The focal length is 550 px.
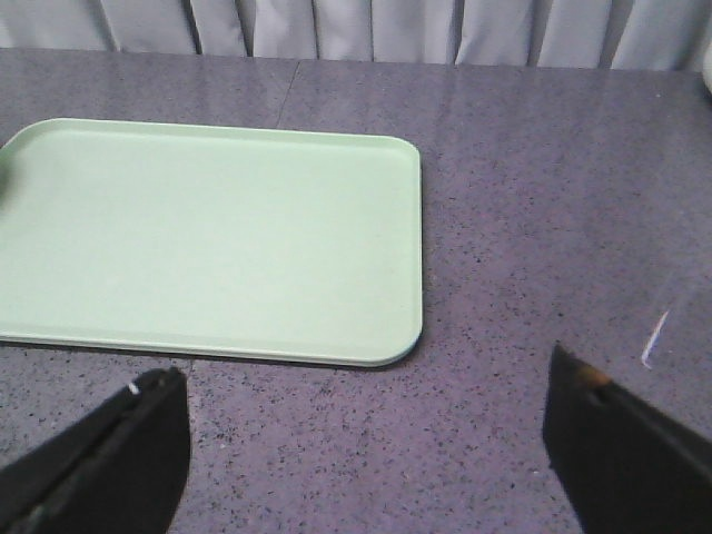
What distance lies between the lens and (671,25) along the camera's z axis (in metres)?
0.63

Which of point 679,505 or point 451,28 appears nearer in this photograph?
point 679,505

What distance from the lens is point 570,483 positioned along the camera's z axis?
0.10m

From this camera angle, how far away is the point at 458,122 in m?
0.56

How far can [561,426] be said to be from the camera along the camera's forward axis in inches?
4.24

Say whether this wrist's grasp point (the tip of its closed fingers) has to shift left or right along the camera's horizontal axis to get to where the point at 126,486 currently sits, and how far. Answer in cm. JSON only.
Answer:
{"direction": "left", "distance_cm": 4.0}

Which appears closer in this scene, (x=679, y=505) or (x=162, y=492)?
(x=679, y=505)

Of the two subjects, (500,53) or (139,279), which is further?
(500,53)

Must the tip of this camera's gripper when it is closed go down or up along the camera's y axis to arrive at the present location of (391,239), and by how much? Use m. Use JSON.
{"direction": "up", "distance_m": 0.043}

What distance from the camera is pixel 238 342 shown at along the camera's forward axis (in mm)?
345

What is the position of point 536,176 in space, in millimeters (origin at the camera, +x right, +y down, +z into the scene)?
(164, -69, 491)

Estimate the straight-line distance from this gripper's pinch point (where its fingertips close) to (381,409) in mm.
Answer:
205

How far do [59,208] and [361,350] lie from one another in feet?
0.92

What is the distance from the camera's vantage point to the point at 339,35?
663 millimetres

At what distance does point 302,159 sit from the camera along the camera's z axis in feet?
1.66

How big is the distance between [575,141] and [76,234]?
0.45 metres

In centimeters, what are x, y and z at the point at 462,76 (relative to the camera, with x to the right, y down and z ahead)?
(12.9, -20.9, 64.8)

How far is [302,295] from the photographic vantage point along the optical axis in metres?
0.38

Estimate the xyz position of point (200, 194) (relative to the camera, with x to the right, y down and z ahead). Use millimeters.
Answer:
(-128, -50, 462)

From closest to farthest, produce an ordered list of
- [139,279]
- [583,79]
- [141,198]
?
[139,279] → [141,198] → [583,79]

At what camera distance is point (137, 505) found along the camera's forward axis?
94 millimetres

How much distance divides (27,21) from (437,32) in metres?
0.51

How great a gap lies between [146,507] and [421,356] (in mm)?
257

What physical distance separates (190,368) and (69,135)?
12.68 inches

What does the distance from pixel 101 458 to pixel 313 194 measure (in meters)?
0.39

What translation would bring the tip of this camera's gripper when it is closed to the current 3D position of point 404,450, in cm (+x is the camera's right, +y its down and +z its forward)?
(2.5, 7.3, 17.9)

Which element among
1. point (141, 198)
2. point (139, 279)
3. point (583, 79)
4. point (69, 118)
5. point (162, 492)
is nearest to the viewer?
point (162, 492)
